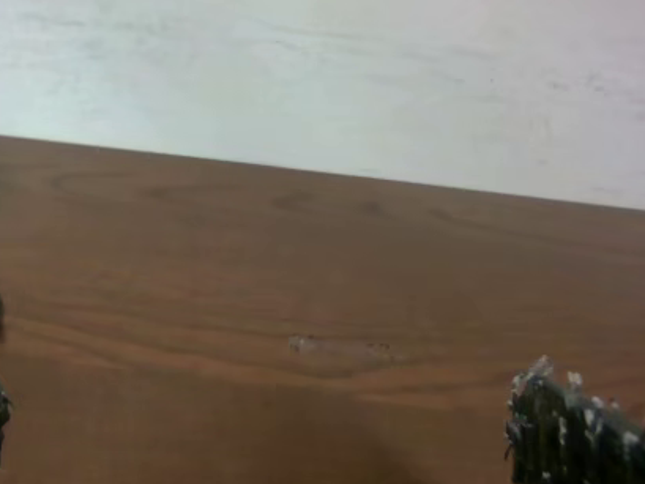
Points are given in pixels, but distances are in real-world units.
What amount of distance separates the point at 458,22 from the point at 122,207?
390 millimetres

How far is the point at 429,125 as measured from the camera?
604 millimetres

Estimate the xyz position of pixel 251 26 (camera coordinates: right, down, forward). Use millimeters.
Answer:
(-76, -229, 538)

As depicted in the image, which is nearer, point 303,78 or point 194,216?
point 194,216

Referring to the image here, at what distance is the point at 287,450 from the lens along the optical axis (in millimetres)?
284

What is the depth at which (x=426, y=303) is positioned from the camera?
42.7 cm

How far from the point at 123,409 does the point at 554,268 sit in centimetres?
40.5

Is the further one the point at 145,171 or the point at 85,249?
the point at 145,171

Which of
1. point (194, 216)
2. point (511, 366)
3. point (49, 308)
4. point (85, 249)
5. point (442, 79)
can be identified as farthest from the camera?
point (442, 79)

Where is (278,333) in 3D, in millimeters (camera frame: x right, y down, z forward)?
(-32, 65, 364)

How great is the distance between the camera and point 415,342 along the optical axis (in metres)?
0.384

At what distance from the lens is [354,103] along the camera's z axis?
0.586 metres

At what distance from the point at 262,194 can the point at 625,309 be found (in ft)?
1.131

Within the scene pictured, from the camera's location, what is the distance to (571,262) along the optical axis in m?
0.528

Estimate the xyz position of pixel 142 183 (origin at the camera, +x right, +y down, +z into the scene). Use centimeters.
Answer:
(-19.3, -6.3, 52.7)

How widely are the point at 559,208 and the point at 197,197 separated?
16.32 inches

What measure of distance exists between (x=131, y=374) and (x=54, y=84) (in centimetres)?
40.9

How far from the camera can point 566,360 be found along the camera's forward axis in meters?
0.397

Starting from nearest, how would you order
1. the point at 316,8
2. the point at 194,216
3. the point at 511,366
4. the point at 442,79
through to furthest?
the point at 511,366, the point at 194,216, the point at 316,8, the point at 442,79

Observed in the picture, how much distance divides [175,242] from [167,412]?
188mm

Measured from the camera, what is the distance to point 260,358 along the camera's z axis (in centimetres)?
34.0

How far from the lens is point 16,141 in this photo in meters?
0.568

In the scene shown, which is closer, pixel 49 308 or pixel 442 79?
pixel 49 308
